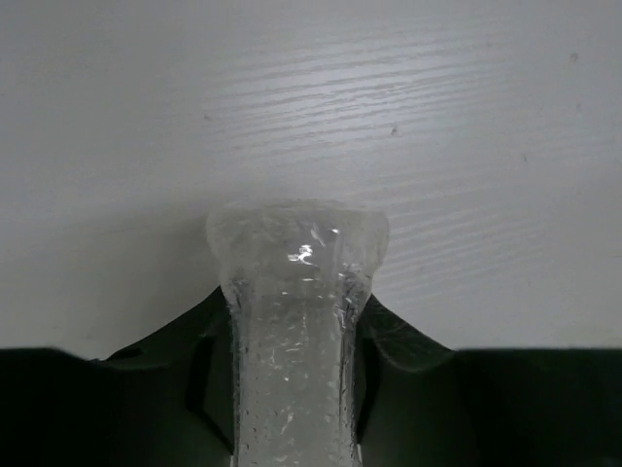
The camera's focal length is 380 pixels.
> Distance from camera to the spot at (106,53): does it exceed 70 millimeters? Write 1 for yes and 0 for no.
1
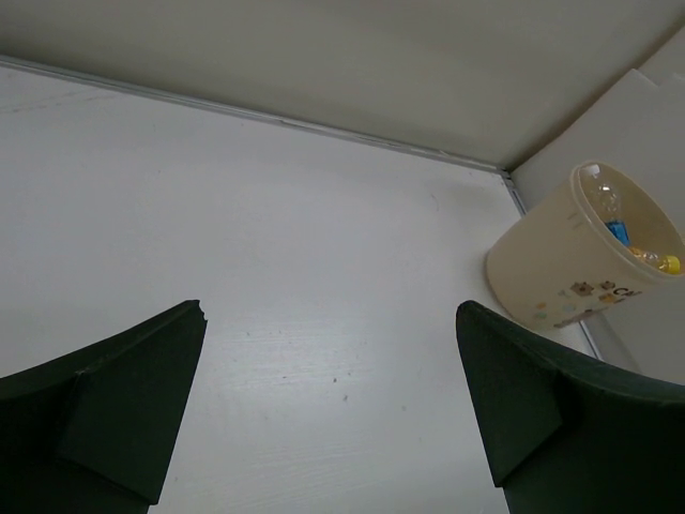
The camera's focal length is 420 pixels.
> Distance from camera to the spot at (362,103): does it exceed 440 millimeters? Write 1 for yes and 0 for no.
1
